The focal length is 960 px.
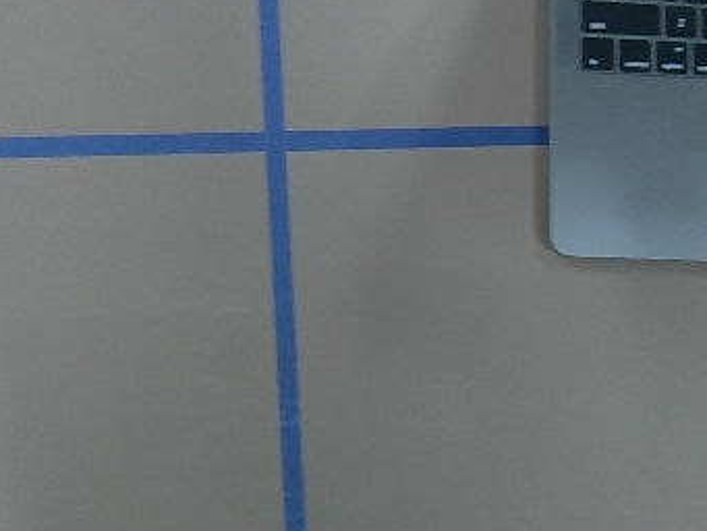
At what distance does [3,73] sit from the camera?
18.38 inches

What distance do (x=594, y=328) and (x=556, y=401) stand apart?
0.041m

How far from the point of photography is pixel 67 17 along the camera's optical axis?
473mm

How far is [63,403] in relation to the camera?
0.453 meters

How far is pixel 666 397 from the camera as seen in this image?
48.1 centimetres

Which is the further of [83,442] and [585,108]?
[585,108]

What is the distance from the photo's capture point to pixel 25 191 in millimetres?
462

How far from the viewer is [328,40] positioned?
19.05 inches

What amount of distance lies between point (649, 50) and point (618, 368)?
16.1 cm

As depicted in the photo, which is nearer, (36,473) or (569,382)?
(36,473)

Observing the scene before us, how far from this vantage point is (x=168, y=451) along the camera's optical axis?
0.455 metres

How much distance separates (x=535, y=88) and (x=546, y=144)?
2.9 centimetres

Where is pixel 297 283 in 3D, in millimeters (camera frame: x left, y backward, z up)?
(27, -469, -9)

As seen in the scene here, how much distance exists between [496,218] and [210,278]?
5.69 inches

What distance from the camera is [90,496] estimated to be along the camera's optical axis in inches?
17.68

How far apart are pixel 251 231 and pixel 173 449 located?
4.38 inches

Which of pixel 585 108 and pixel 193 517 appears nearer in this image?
pixel 193 517

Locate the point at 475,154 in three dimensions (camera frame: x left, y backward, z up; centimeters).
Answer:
(-6.1, -48.5, 5.5)

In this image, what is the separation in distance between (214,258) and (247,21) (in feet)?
0.386

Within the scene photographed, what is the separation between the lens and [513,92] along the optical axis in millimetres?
490

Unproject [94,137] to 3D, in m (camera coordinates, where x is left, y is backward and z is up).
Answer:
(0.124, -0.468, 0.061)
